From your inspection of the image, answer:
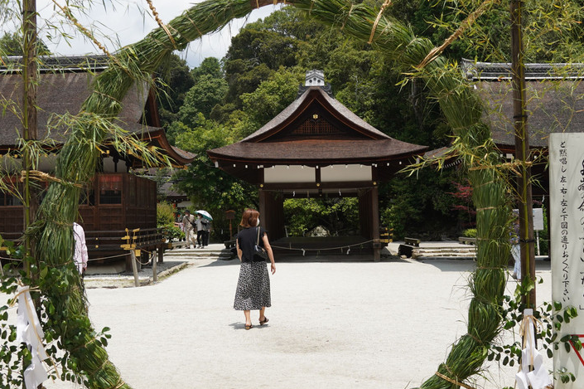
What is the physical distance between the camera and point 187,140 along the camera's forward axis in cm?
2809

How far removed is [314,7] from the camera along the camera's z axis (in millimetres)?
4087

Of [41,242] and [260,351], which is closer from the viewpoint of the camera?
[41,242]

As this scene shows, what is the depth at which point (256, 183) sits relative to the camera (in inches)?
696

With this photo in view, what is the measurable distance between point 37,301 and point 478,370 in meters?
2.82

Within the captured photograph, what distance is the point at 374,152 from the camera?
15849 mm

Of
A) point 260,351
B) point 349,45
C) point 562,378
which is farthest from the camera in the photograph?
point 349,45

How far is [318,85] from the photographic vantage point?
1780 cm

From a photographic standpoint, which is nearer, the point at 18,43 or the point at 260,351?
the point at 18,43

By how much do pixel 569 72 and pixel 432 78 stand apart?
0.98 m

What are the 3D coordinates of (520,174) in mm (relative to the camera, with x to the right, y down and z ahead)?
(1454, -127, 3926)

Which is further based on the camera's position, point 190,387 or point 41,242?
point 190,387

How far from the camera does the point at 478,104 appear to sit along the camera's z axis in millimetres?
4062

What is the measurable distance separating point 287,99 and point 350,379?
23589 millimetres

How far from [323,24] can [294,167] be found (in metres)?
13.0

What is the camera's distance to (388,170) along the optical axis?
17123 millimetres

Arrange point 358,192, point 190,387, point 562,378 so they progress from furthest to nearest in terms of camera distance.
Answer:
point 358,192, point 190,387, point 562,378

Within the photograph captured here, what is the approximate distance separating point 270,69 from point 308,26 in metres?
3.60

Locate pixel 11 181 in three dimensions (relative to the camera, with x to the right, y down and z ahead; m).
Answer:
(-1.78, -0.09, 4.03)

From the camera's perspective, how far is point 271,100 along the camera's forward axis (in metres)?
28.0

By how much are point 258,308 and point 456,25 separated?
4363 mm

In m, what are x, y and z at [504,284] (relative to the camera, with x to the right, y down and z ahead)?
(1.33, 0.56, 3.88)

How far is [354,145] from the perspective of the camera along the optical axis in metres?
16.5
